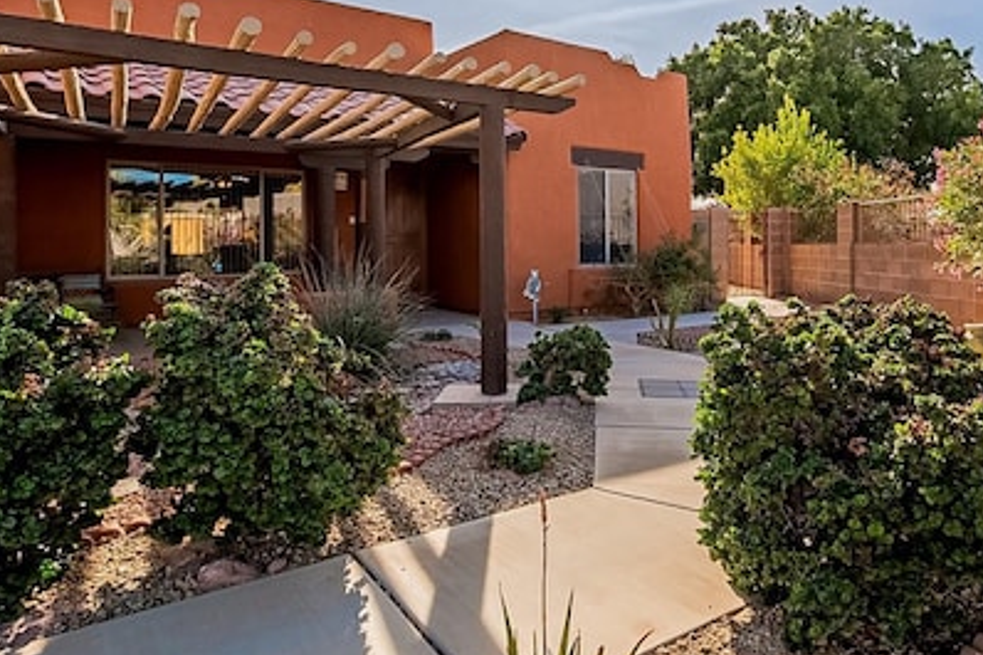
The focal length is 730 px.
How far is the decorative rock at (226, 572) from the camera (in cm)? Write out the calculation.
Endpoints: (195, 583), (256, 568)
Actual size ≈ 26.5 cm
Size in the image = √((256 − 195)² + (583 − 568)²) = 63 px
Depth = focal length × actual size ÷ size in the image = 730 × 26.5 ÷ 63 = 307.1 cm
